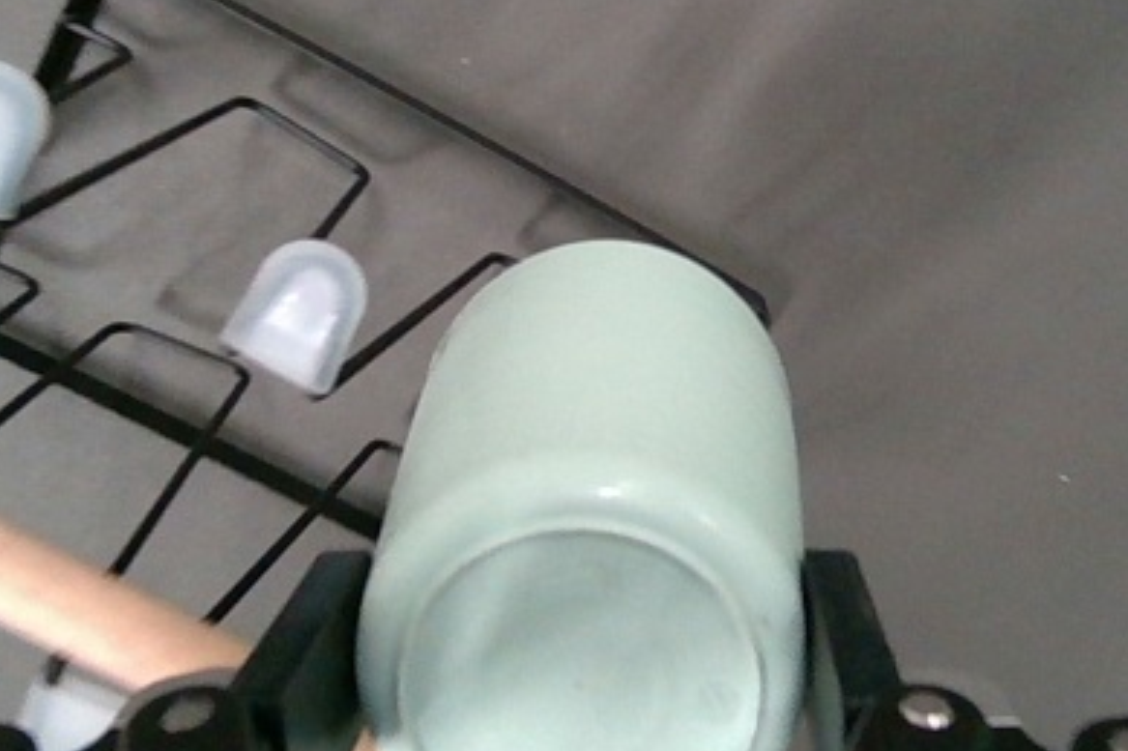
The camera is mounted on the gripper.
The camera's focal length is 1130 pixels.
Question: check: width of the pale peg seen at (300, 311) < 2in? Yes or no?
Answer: Yes

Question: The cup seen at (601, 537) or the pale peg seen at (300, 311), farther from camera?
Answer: It's the pale peg.

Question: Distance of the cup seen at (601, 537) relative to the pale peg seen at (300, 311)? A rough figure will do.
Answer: About 9cm.

